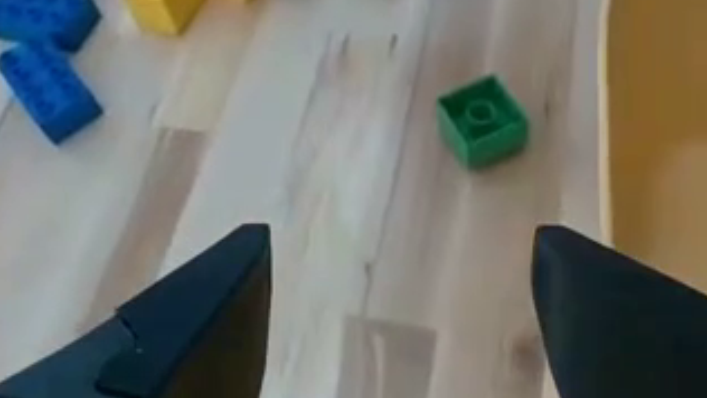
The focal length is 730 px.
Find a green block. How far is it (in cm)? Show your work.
Location: (479, 115)
Edge pixels: (464, 88), (500, 160)
Size in pixels = sqrt((500 - 464)**2 + (160 - 88)**2) = 80 px
Physical size ~ 3.8 cm
Distance = focal length * physical size / size in pixels = 730 * 3.8 / 80 = 34.7 cm
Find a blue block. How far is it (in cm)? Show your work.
Location: (36, 72)
Edge pixels: (23, 104), (73, 69)
Size in pixels = sqrt((73 - 23)**2 + (104 - 69)**2) = 61 px
Physical size ~ 3.1 cm
Distance = focal length * physical size / size in pixels = 730 * 3.1 / 61 = 37.1 cm
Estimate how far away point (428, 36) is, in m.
0.391
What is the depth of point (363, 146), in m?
0.357
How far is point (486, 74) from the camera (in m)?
0.369
